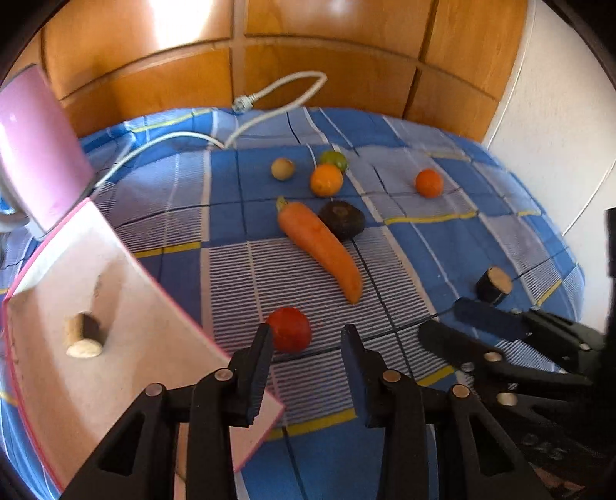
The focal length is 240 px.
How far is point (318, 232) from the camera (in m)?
0.186
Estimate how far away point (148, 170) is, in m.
0.239
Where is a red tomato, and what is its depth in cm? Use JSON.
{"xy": [289, 330], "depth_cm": 13.8}
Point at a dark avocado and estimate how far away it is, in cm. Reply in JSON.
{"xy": [342, 220], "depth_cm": 20.3}
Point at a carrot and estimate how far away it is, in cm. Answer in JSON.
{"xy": [319, 246], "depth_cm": 18.4}
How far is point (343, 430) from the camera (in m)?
0.121
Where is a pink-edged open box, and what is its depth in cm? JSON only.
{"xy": [127, 319], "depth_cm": 14.2}
